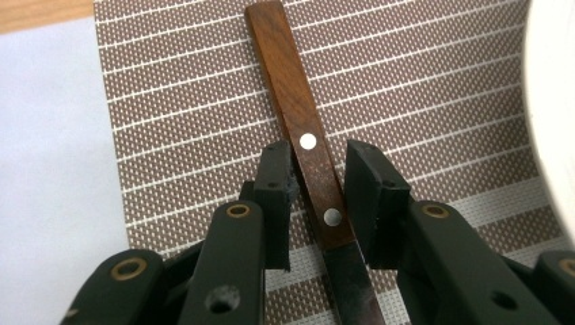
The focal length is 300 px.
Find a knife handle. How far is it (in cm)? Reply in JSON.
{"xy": [269, 25], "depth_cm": 10.4}
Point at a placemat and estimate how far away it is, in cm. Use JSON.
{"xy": [412, 62], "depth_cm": 12.5}
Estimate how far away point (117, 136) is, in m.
0.118
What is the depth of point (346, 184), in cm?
9.2
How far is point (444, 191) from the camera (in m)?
0.112
